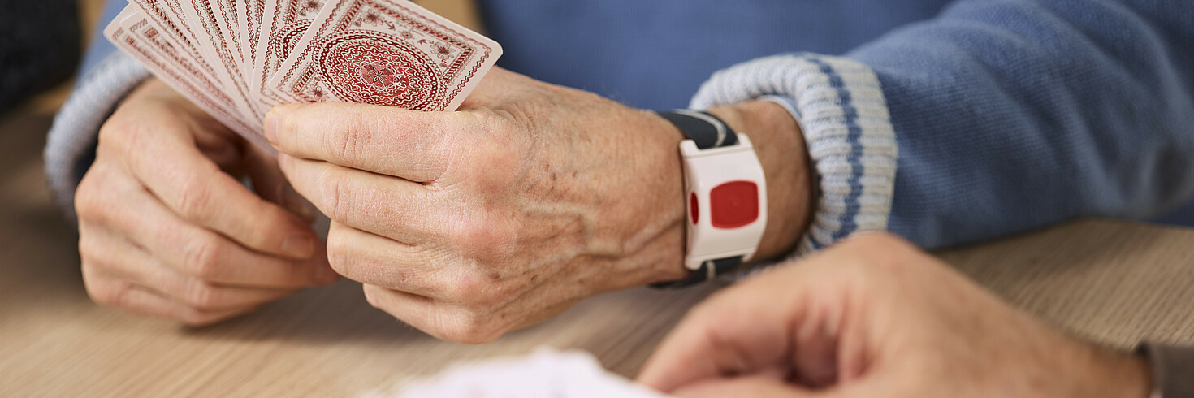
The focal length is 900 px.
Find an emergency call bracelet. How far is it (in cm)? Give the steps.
Location: (718, 196)
Edges: (714, 116), (723, 273)
Span in the image = sqrt((723 - 714)^2 + (273 - 116)^2) = 157 px
Physical span: about 6.1 cm
Depth = focal length * physical span / span in the image = 900 * 6.1 / 157 = 35.0 cm
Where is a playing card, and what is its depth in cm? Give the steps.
Location: (173, 67)
Edges: (117, 18), (268, 147)
Span in the image = sqrt((268 - 117)^2 + (147 - 18)^2) = 199 px
Physical span: about 7.3 cm
Depth = focal length * physical span / span in the image = 900 * 7.3 / 199 = 33.0 cm
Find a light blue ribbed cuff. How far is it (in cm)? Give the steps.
Location: (828, 133)
Edges: (769, 56), (886, 226)
Span in the image = sqrt((886 - 769)^2 + (226 - 56)^2) = 206 px
Physical span: about 8.2 cm
Depth = focal length * physical span / span in the image = 900 * 8.2 / 206 = 35.8 cm
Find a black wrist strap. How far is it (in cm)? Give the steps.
Location: (703, 139)
Edges: (701, 113), (703, 280)
Span in the image = sqrt((703 - 701)^2 + (280 - 113)^2) = 167 px
Physical span: about 6.6 cm
Depth = focal length * physical span / span in the image = 900 * 6.6 / 167 = 35.6 cm
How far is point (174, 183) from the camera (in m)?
0.352
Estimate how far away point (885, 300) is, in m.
0.213
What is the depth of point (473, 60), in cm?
29.0
